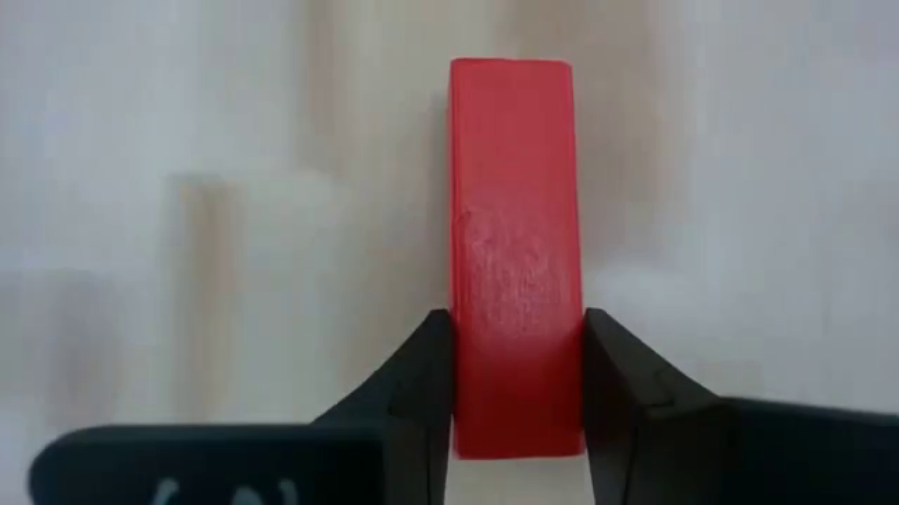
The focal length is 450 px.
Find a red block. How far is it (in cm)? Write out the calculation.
Pixel: (516, 247)
Opposite edges: (513, 61), (519, 457)
Apparent size = sqrt((519 - 513)**2 + (457 - 61)**2) = 396 px
True size ~ 8.6 cm
Depth = focal length * true size / apparent size = 450 * 8.6 / 396 = 9.8 cm
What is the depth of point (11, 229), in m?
0.128
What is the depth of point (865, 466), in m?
0.035
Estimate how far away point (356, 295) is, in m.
0.120
